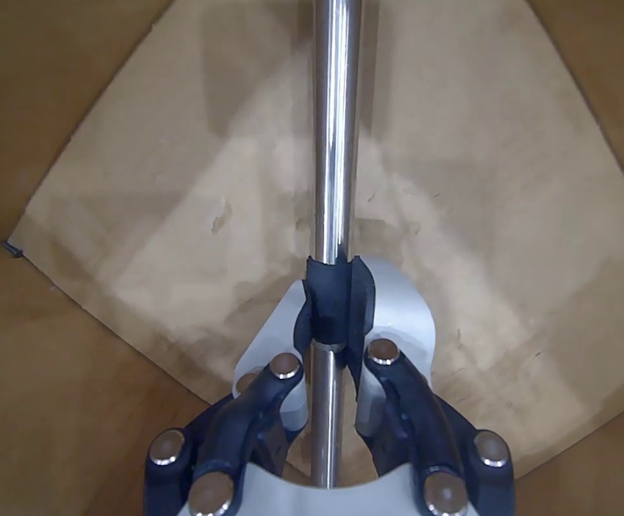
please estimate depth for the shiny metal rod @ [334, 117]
Around 10.0cm.
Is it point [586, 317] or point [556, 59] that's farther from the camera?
Point [586, 317].
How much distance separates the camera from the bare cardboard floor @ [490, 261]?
Around 13.9cm.
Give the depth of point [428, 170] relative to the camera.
Around 13.0cm.
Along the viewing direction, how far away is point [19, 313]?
Around 14.4cm.
